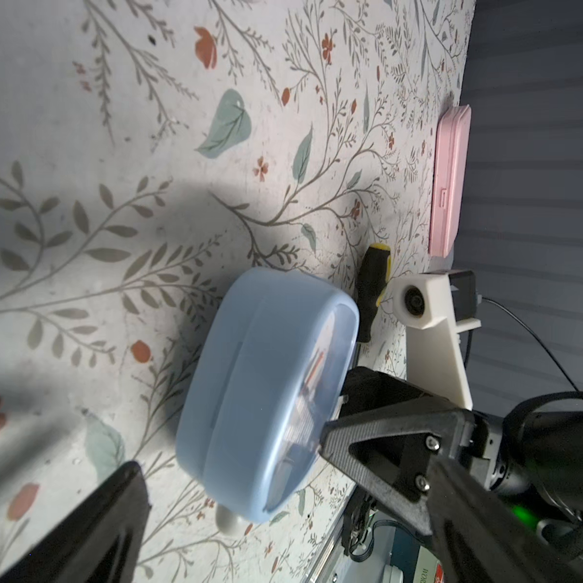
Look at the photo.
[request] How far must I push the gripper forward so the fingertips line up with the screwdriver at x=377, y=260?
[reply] around 0.187 m
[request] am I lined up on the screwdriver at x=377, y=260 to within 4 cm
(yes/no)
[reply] no
